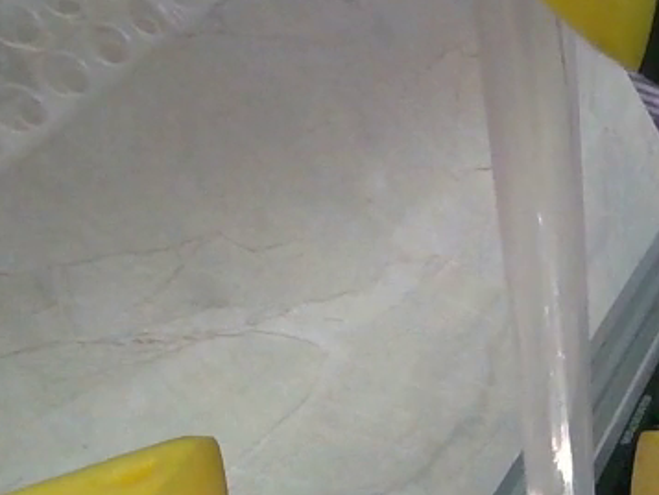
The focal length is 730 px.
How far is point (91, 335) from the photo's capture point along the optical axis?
0.772ft

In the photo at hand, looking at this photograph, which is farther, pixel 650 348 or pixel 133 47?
pixel 650 348

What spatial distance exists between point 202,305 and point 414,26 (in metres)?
0.204

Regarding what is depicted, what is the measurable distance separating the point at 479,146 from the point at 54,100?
0.235m

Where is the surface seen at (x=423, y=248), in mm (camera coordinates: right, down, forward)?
(45, 0, 338)

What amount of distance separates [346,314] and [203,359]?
6.6cm

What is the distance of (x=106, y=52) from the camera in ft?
0.751

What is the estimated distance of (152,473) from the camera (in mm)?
83

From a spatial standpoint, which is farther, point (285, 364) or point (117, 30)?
point (285, 364)

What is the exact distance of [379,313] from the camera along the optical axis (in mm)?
310

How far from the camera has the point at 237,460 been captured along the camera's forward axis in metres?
0.253

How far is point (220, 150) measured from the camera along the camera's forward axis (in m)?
0.283

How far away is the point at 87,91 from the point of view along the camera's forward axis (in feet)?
0.731

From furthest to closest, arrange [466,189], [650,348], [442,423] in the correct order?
[650,348], [466,189], [442,423]

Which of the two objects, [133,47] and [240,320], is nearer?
[133,47]

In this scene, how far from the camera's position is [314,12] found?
33.6 centimetres

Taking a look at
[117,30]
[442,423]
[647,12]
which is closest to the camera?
[647,12]

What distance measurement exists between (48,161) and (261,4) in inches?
4.89

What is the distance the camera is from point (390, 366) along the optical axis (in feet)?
1.001

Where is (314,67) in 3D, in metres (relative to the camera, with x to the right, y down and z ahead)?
(-0.006, -0.081, 0.327)

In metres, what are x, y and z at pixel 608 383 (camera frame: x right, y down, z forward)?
(0.159, 0.078, 0.403)
